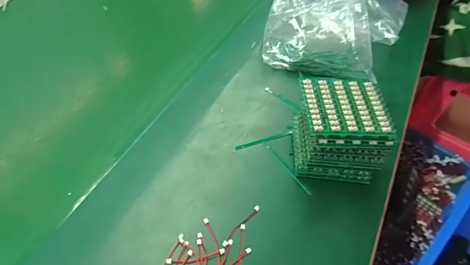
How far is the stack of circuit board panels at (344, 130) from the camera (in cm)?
40.5
